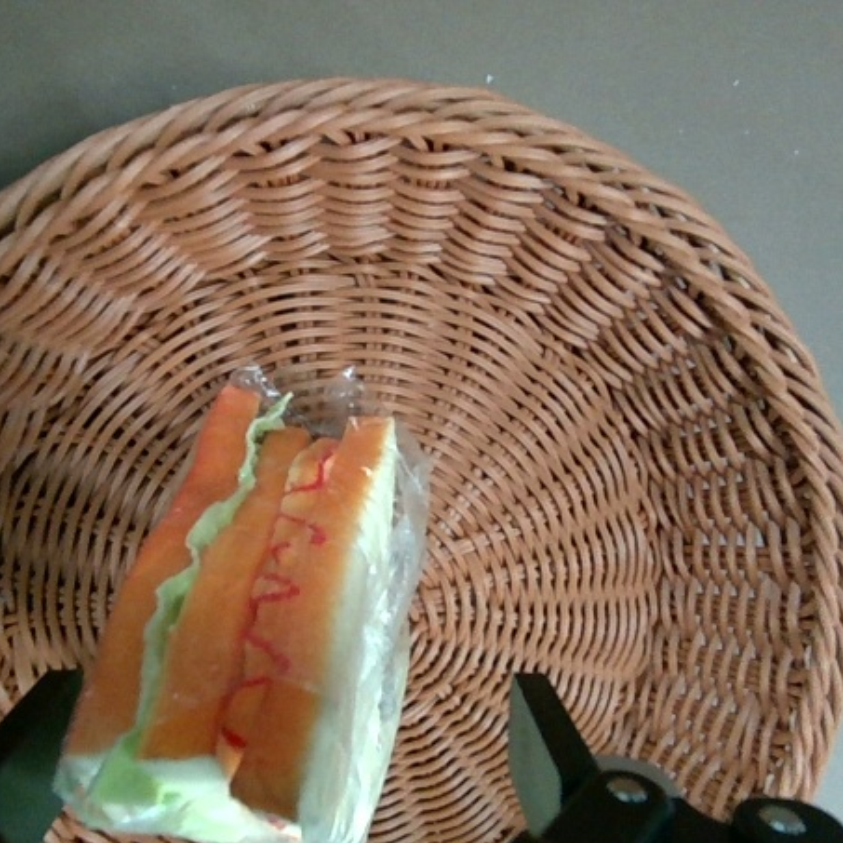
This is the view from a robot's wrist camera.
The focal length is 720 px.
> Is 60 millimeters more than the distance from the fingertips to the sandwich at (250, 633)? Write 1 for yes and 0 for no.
1
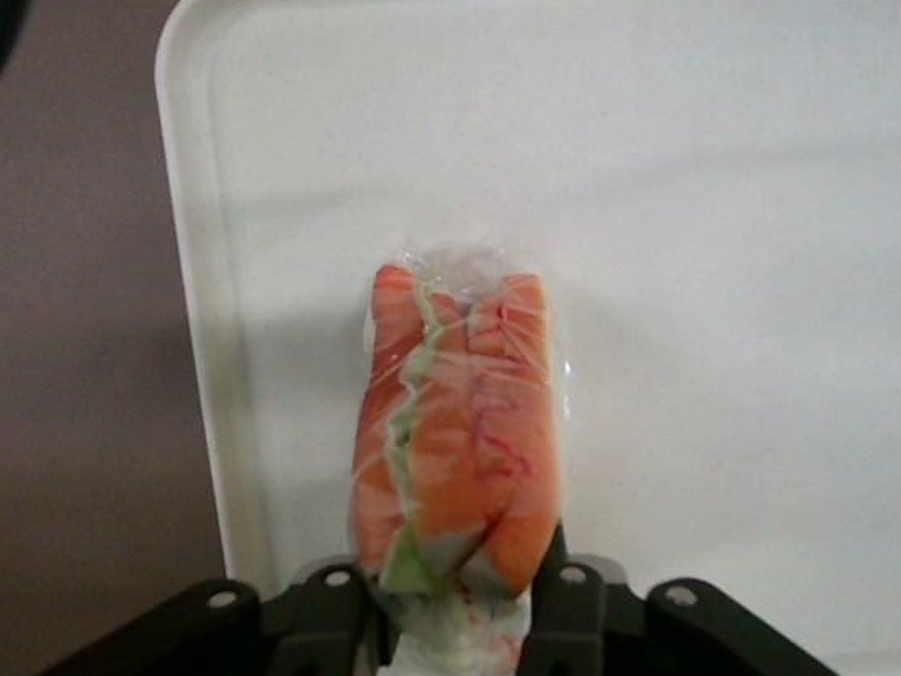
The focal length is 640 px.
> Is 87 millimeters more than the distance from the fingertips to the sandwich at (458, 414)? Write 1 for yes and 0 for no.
1
